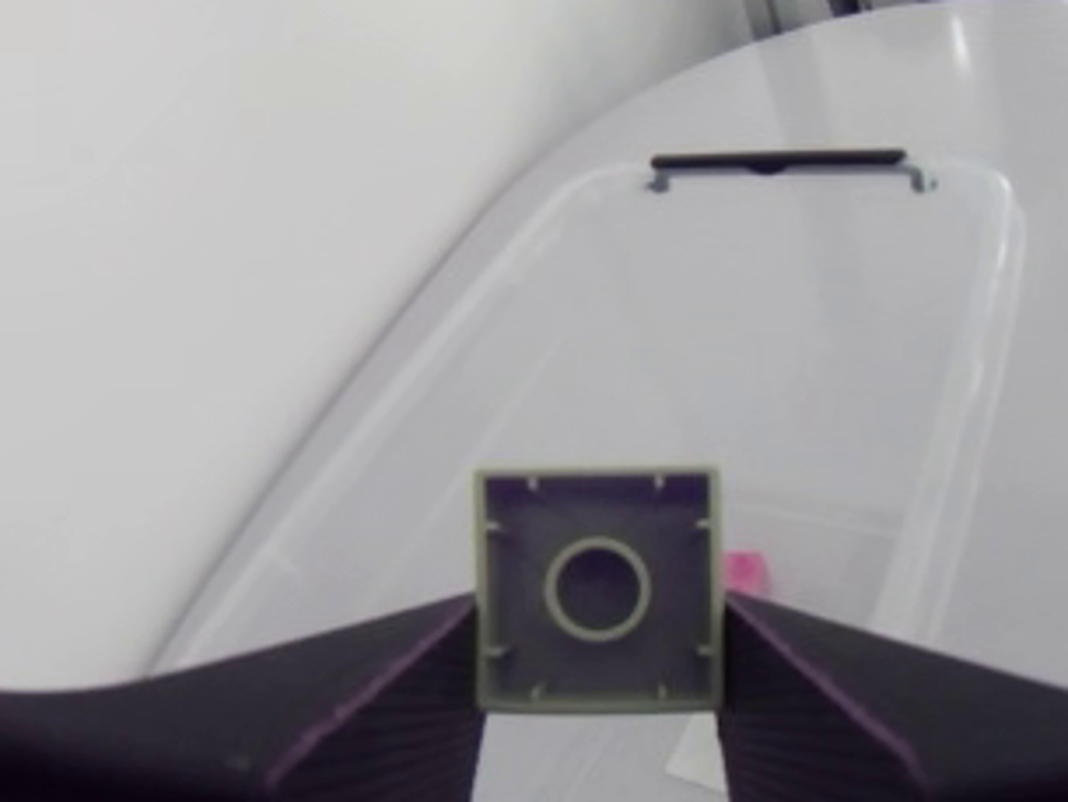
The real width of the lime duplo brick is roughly three centimetres.
